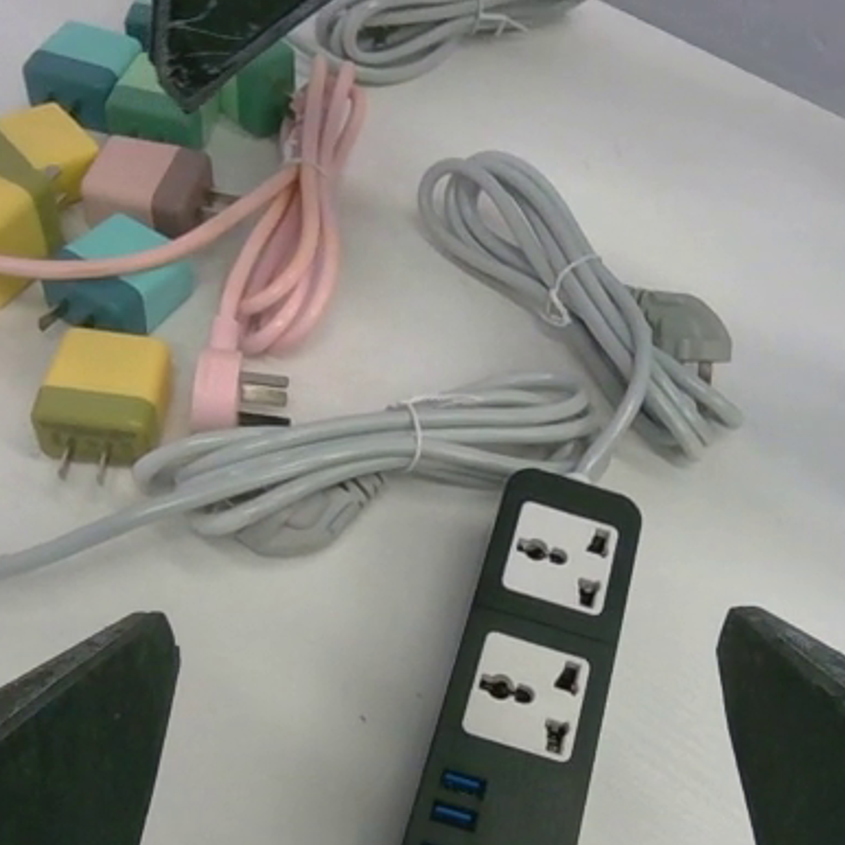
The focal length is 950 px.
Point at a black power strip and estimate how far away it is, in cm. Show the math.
Pixel: (493, 826)
Opposite edges: (442, 707), (594, 748)
Apparent span = √((594 − 442)² + (748 − 707)²) = 157 px
True span ≈ 4.7 cm
Distance = focal length × true span / apparent span = 950 × 4.7 / 157 = 28.4 cm
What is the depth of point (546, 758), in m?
0.280
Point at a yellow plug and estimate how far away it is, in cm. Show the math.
Pixel: (99, 408)
Opposite edges: (91, 459), (112, 333)
Apparent span = √((112 − 91)² + (459 − 333)²) = 128 px
True span ≈ 4.7 cm
Distance = focal length × true span / apparent span = 950 × 4.7 / 128 = 34.9 cm
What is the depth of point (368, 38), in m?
0.507
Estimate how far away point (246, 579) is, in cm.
33.4
